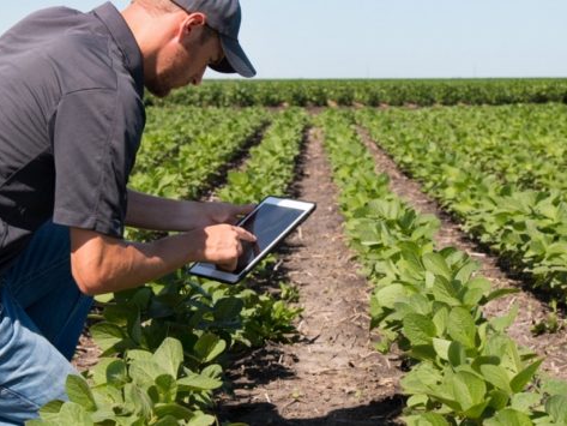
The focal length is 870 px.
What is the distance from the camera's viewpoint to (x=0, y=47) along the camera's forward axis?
100 inches

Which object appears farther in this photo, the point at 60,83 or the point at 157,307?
the point at 157,307

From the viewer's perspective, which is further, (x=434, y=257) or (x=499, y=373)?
(x=434, y=257)

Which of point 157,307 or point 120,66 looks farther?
point 157,307

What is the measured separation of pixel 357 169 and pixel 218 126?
29.3 ft

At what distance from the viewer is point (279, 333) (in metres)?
4.82

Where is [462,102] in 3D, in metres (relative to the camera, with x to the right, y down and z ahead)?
(8.39, -5.19, 40.46)

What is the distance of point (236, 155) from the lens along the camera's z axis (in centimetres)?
1531

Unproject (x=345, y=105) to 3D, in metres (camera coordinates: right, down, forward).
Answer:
(2.84, -4.92, 39.53)

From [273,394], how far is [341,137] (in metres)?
10.7

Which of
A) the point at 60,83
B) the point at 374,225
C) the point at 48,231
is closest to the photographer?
the point at 60,83

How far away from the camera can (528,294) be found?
226 inches

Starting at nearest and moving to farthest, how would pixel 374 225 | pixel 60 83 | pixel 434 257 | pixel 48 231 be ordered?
pixel 60 83 → pixel 48 231 → pixel 434 257 → pixel 374 225

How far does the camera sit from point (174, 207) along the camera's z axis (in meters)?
3.28

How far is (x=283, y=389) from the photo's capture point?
4.14m

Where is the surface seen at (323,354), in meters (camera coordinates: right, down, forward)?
(0.21, 0.77, 4.70)

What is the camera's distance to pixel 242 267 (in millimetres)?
2931

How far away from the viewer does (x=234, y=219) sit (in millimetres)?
3336

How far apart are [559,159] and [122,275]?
962cm

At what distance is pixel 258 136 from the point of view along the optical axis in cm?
2003

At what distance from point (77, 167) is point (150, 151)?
35.2 ft

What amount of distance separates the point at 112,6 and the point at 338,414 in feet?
6.81

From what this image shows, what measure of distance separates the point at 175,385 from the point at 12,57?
1043 mm
